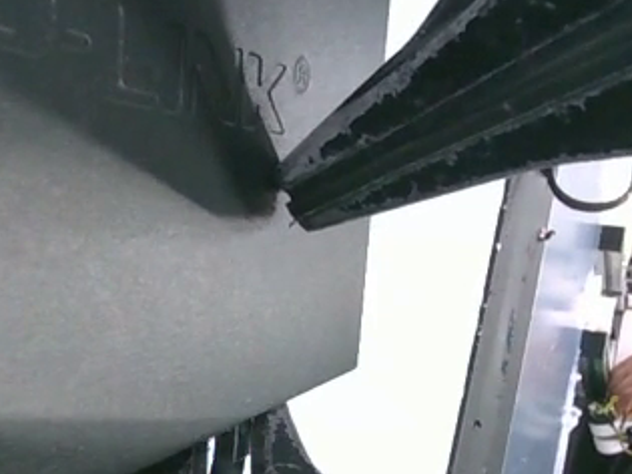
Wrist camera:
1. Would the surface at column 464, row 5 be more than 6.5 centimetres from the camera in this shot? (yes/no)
Yes
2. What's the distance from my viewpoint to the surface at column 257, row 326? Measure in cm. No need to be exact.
Roughly 12 centimetres
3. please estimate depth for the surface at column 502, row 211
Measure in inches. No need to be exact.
Roughly 16 inches
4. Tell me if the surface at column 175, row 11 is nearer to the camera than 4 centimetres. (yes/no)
No
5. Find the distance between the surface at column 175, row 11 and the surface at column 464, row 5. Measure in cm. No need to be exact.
Roughly 3 centimetres
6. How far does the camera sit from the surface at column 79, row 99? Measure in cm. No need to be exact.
Roughly 8 centimetres
